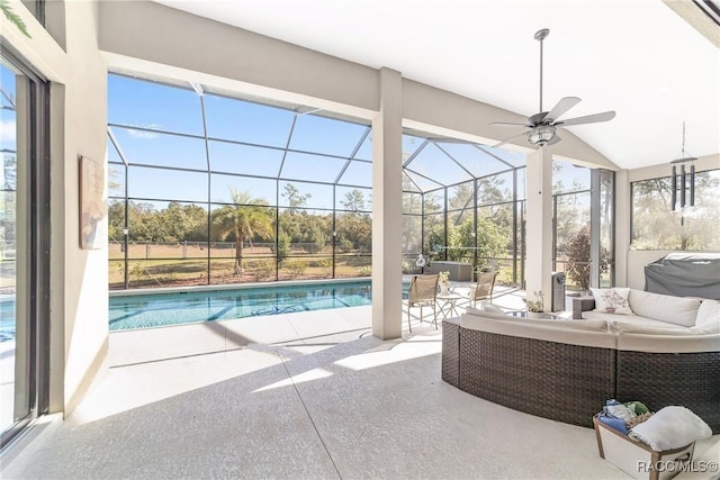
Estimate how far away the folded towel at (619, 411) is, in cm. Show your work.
Opposite edges: (604, 406), (635, 417)
Physical size ≈ 20.5 cm
Size in pixels = √((635 - 604)² + (417 - 406)²) = 33 px
Focal length ≈ 310 px
Depth = focal length × physical size / size in pixels = 310 × 20.5 / 33 = 192.6 cm
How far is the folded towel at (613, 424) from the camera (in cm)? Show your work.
Opposite edges: (597, 415), (628, 430)
Physical size ≈ 21.3 cm
Size in pixels = √((628 - 597)² + (430 - 415)²) = 34 px
Depth = focal length × physical size / size in pixels = 310 × 21.3 / 34 = 194.2 cm
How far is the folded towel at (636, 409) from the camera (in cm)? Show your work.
Opposite edges: (623, 403), (649, 411)
Physical size ≈ 17.5 cm
Size in pixels = √((649 - 623)² + (411 - 403)²) = 27 px
Depth = focal length × physical size / size in pixels = 310 × 17.5 / 27 = 200.9 cm
